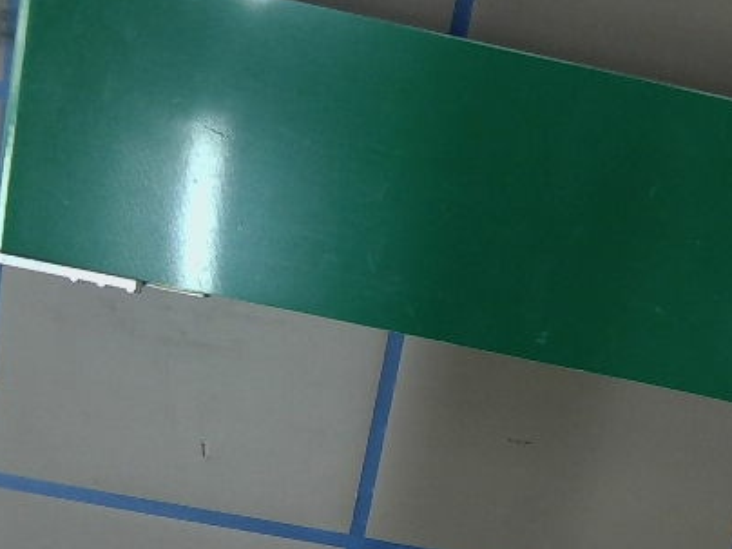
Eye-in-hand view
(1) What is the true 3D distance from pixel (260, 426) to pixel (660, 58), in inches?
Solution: I get 12.6in.
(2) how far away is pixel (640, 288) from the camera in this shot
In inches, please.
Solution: Approximately 16.4in.
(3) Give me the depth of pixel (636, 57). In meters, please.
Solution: It's 0.459m away.
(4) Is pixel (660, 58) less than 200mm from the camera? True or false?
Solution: False
